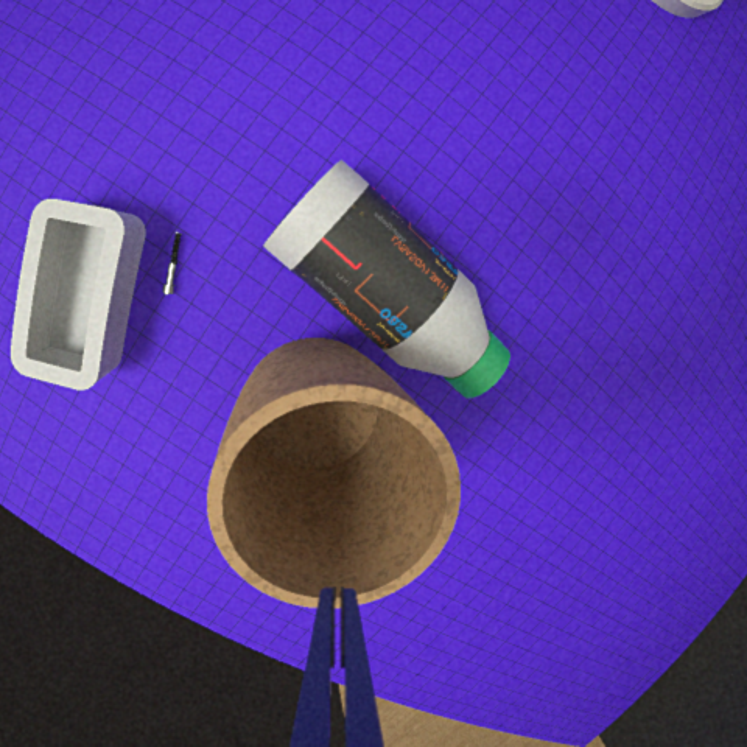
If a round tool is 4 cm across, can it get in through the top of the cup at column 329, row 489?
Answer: yes
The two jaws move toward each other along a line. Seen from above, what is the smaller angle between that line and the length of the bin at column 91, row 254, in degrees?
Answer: 76
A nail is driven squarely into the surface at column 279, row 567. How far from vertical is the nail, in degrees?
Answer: 90
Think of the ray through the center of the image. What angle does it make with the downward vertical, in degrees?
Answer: 17
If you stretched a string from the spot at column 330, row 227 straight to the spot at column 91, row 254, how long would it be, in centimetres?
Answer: 11
